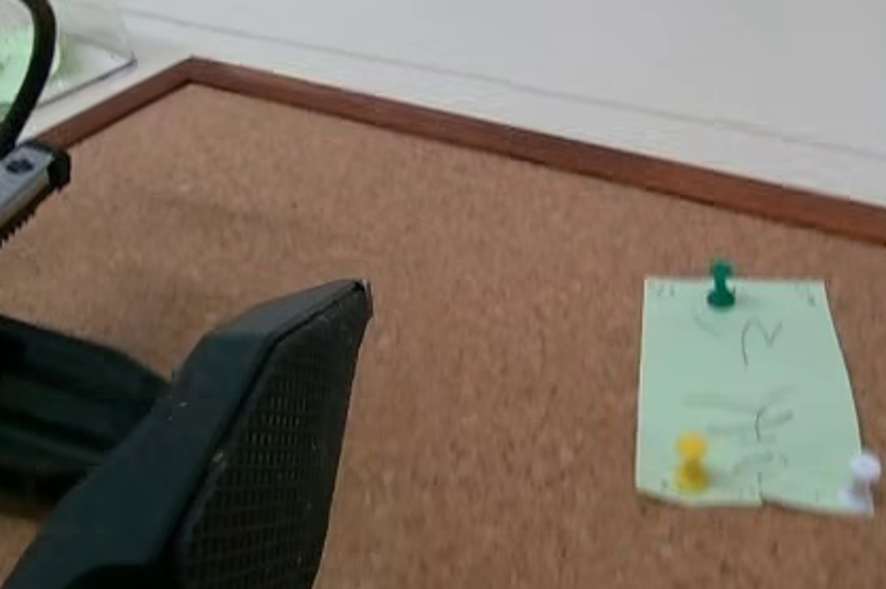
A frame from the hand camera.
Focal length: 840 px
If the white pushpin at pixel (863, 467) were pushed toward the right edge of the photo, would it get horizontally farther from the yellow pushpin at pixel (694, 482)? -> Yes.
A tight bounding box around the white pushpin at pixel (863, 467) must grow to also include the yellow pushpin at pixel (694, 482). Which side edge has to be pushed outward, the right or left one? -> Left.
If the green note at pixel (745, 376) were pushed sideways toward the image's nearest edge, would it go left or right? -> Right.
